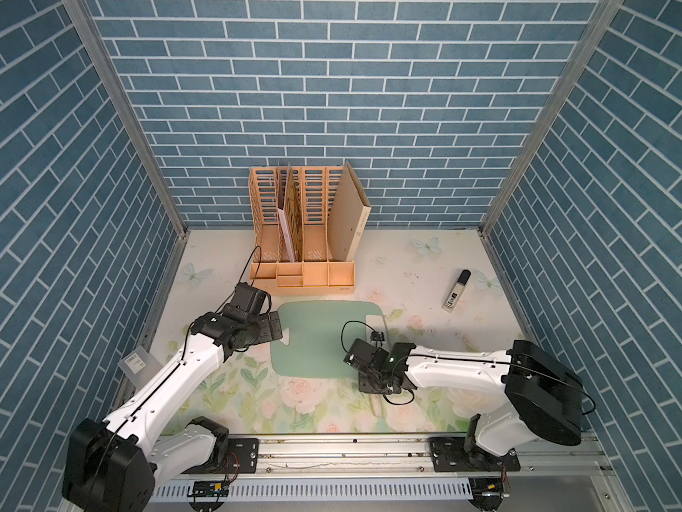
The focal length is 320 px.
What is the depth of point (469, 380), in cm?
51.1
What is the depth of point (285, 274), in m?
1.03
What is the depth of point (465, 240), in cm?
121.9
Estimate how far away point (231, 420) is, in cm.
80.5
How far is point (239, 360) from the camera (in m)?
0.90
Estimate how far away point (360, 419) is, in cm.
81.0
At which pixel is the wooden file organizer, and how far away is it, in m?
(291, 232), 0.952 m
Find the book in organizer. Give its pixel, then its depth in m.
(289, 217), 0.911 m
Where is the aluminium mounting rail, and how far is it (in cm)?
(390, 472), 74.2 cm
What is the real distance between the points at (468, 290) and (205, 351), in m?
0.87
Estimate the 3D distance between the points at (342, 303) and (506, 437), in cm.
55.4
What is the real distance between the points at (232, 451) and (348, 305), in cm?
50.0
